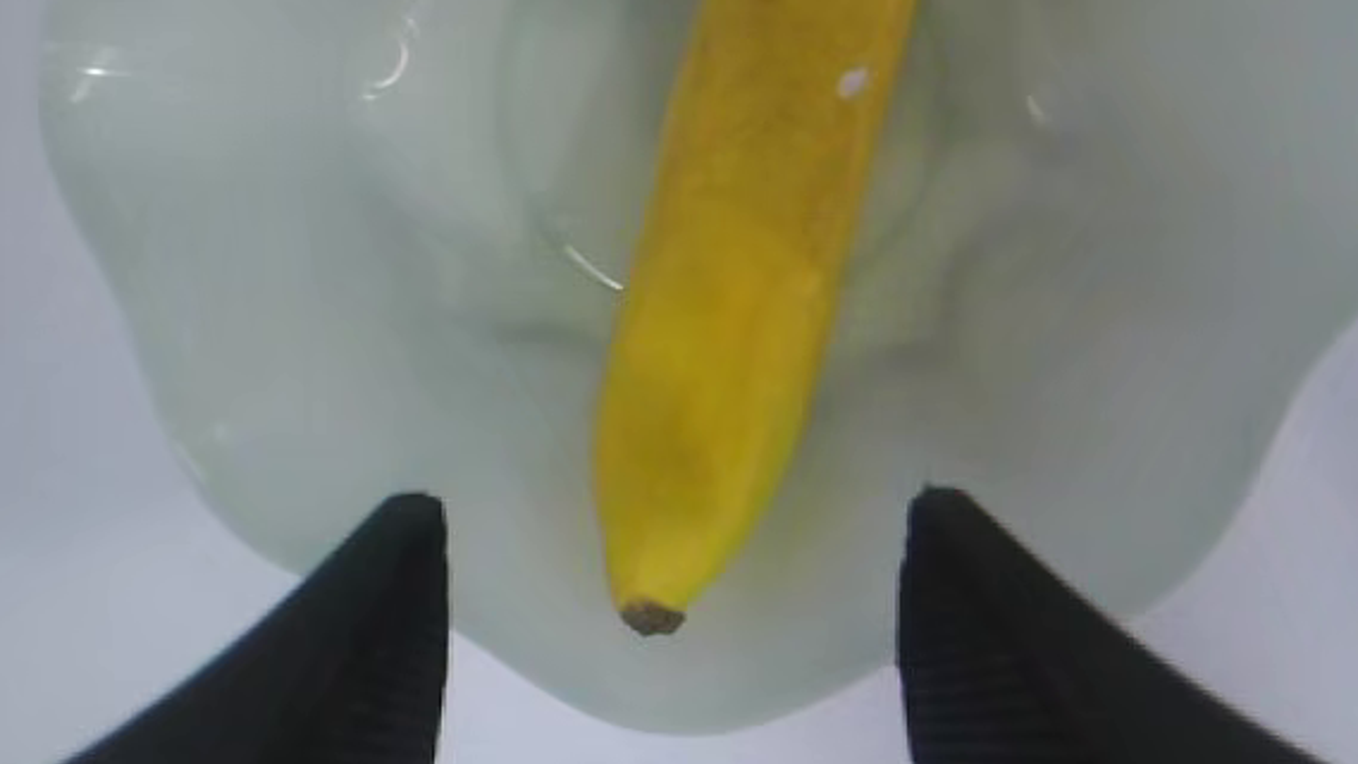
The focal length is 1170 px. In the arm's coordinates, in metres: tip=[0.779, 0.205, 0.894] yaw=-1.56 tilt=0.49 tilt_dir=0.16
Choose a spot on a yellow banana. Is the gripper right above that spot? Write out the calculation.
Yellow banana: at (784, 84)
Where the gripper would land: (694, 528)
Offset right in the picture ~ 0.014 m
Offset up in the picture ~ 0.069 m
Picture right, in the arm's axes = (cos(yaw), sin(yaw)) = (cos(-1.56), sin(-1.56)) = (0.011, -1.000)
Picture up, in the arm's axes = (-sin(yaw), cos(yaw)) = (1.000, 0.011)
Move = offset right * picture right + offset up * picture up = 0.014 * (0.011, -1.000) + 0.069 * (1.000, 0.011) = (0.069, -0.013) m
Target = tip + move = (0.779, 0.205) + (0.069, -0.013) = (0.848, 0.192) m
Distance to move = sqrt(0.069**2 + (-0.013)**2) = 0.070 m
Lined up (within 0.02 m)? 0.070 >= 0.02, so no
